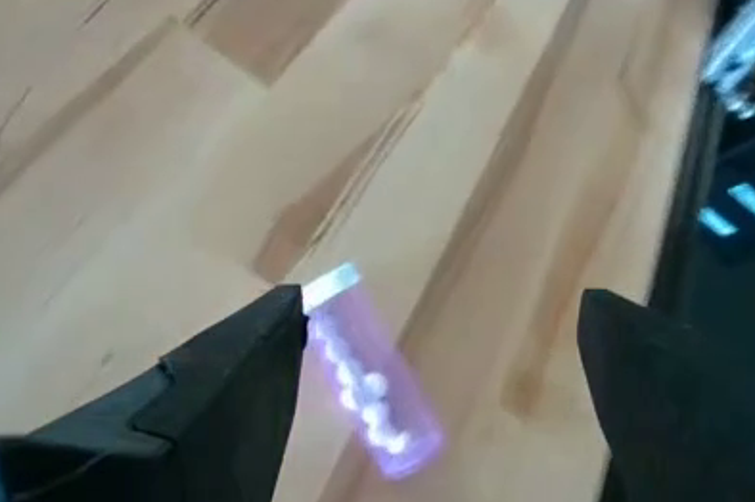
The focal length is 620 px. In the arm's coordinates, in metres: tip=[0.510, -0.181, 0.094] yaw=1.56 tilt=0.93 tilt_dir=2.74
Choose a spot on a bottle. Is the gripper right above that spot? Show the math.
Bottle: pixel (365, 376)
Going straight down, the gripper lands at: (286, 408)
Error right in the picture ≈ 0.021 m
Error up in the picture ≈ 0.009 m
Picture right, in the arm's axes = (cos(yaw), sin(yaw)) = (cos(1.56), sin(1.56)) = (0.011, 1.000)
Picture up, in the arm's axes = (-sin(yaw), cos(yaw)) = (-1.000, 0.011)
Move = error right * picture right + error up * picture up = 0.021 * (0.011, 1.000) + 0.009 * (-1.000, 0.011) = (-0.009, 0.021) m
Goal = tip + move = (0.510, -0.181) + (-0.009, 0.021) = (0.501, -0.160) m
Distance to move = sqrt((-0.009)^2 + 0.021^2) = 0.023 m
Lined up (within 0.02 m)? 0.023 >= 0.02, so no
